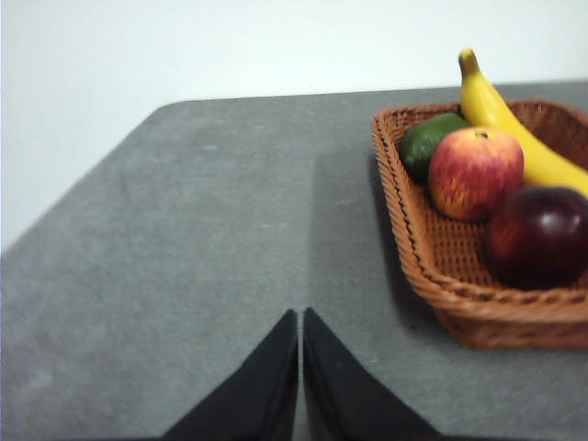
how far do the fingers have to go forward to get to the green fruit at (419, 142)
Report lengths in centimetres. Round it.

27 centimetres

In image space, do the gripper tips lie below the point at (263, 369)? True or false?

false

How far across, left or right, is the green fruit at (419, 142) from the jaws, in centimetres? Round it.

11 centimetres right

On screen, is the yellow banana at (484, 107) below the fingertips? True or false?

false

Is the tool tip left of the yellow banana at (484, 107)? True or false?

true

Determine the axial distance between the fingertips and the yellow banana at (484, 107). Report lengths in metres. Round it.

0.29 metres

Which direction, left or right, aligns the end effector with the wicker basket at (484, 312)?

right

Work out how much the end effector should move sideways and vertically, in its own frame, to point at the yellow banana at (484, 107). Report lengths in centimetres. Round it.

17 centimetres right / 3 centimetres up

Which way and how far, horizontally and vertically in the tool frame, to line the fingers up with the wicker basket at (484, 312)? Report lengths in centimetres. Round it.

9 centimetres right / 4 centimetres down

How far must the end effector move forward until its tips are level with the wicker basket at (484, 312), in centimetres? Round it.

7 centimetres

